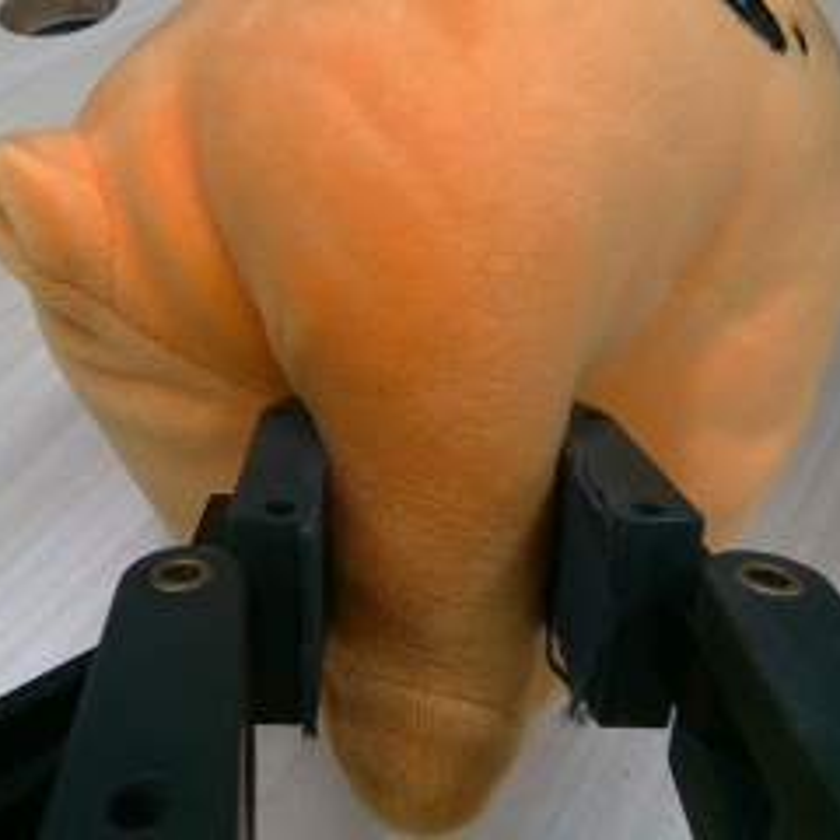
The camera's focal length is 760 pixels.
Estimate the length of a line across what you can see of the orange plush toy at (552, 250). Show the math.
Physical size ≈ 11.9 cm
Edges: (168, 524), (838, 47)
Size in the image = √((838 - 168)² + (524 - 47)²) = 822 px
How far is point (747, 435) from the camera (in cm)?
10.4
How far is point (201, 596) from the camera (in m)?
0.065
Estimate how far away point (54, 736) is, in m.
0.064
